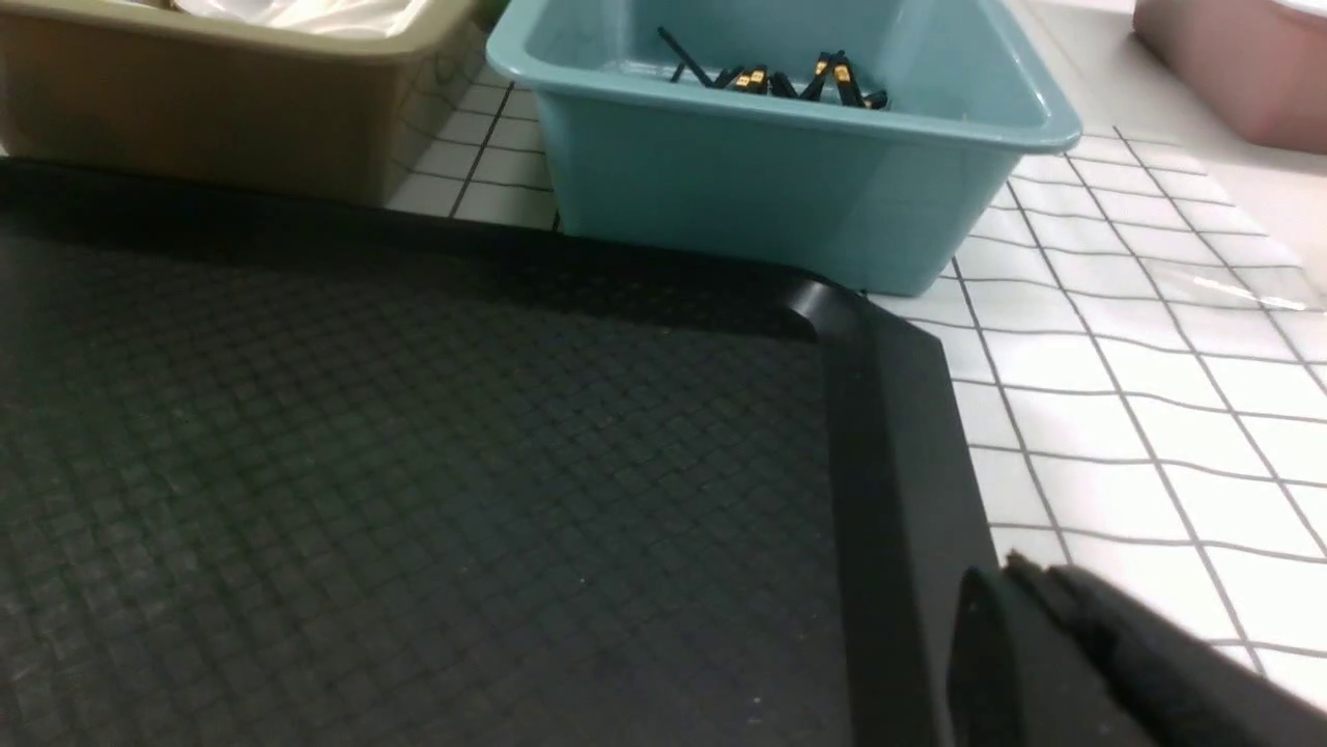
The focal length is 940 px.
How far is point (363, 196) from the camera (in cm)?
42.2
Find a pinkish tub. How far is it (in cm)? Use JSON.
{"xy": [1234, 62], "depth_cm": 63.0}
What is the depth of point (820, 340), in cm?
39.2
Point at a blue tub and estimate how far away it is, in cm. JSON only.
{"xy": [778, 176], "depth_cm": 38.1}
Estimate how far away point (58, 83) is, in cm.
37.1
